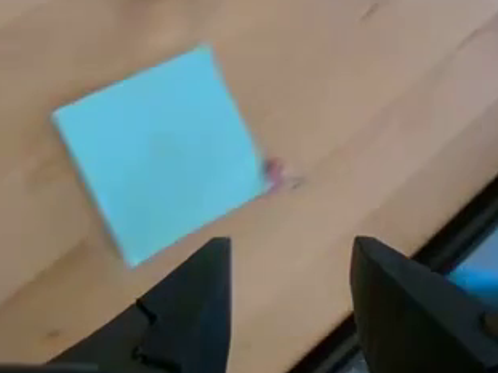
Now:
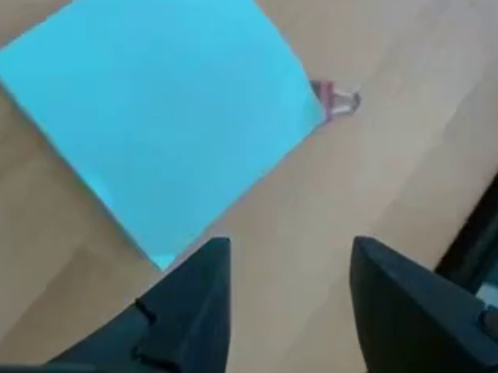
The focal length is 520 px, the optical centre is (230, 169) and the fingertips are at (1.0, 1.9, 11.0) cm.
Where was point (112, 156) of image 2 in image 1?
[116, 186]
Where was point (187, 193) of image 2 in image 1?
[162, 219]
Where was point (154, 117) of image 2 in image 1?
[150, 166]
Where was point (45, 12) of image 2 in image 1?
[96, 88]
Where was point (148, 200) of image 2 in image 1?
[134, 219]
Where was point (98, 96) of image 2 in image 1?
[116, 147]
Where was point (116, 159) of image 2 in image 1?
[118, 188]
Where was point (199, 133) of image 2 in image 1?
[177, 182]
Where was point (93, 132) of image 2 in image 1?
[107, 169]
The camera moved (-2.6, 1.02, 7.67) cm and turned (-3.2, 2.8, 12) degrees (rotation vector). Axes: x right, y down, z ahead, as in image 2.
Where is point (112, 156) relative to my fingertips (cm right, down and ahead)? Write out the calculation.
Match in image 1: (116, 186)
Lens distortion: small
With the camera's turn undone = (116, 186) rotated by (3.2, -2.8, -12) degrees = (93, 183)
Disparity in y = 183 − 156 = 27 px
Pixels from centre = 183 − 169 = 14 px
Depth = (focal length × move down − pixels from centre × move ahead) / disparity = (520 × 1.02 − 14 × 7.67) / 27 = (530.4 − 107.38) / 27 = 423.02 / 27 = 15.7 cm
Right of the camera = (x − centre x) × depth / focal length = (112 − 230) × 15.7 / 520 = -3.6 cm
Down from the camera = (y − centre y) × depth / focal length = (156 − 169) × 15.7 / 520 = -0.4 cm
From the fingertips = (right, down, depth) − fingertips = (-3.6, -0.4, 15.7) − (1.0, 1.9, 11.0) = (-4.6, -2.3, 4.7) cm
Between the fingers? no
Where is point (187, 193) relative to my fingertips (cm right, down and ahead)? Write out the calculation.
Match in image 1: (162, 219)
Lens distortion: small
With the camera's turn undone = (162, 219) rotated by (3.2, -2.8, -12) degrees = (145, 206)
Disparity in x = 145 − 187 = -42 px
Pixels from centre = 145 − 230 = -85 px
Depth = (focal length × move right − pixels from centre × move ahead) / disparity = (520 × (-2.6) − (-85) × 7.67) / (-42) = (-1352 − (-651.95)) / (-42) = -700.05 / (-42) = 16.7 cm
Right of the camera = (x − centre x) × depth / focal length = (187 − 230) × 16.7 / 520 = -1.4 cm
Down from the camera = (y − centre y) × depth / focal length = (193 − 169) × 16.7 / 520 = 0.8 cm
From the fingertips = (right, down, depth) − fingertips = (-1.4, 0.8, 16.7) − (1.0, 1.9, 11.0) = (-2.4, -1.1, 5.7) cm
Between the fingers? no
